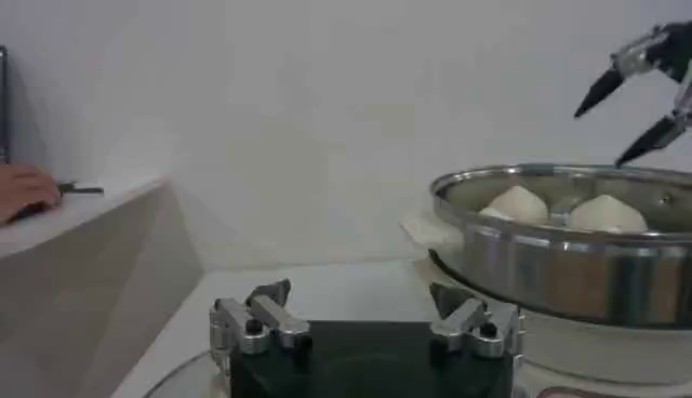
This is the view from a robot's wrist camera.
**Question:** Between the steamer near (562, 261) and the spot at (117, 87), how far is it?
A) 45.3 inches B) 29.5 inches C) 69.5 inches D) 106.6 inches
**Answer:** B

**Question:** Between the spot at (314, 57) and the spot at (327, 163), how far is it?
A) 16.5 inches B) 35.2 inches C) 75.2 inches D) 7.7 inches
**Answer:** D

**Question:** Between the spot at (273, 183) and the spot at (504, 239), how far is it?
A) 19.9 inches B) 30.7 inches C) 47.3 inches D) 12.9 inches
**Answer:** A

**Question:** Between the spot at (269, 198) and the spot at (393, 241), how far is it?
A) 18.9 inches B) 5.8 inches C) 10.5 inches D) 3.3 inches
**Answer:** C

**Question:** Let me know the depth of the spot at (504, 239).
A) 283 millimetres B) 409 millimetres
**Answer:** A

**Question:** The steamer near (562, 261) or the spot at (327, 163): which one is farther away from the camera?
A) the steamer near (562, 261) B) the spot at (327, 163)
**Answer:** B

